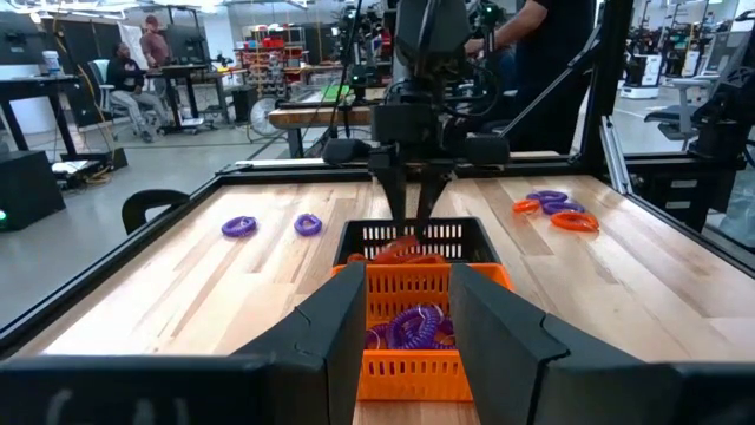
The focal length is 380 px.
Operator: i need the depth for the orange bin seen at (405, 373)
I need it in centimetres. A rough figure will do. Write numbers in words.
Robot: twenty-seven centimetres
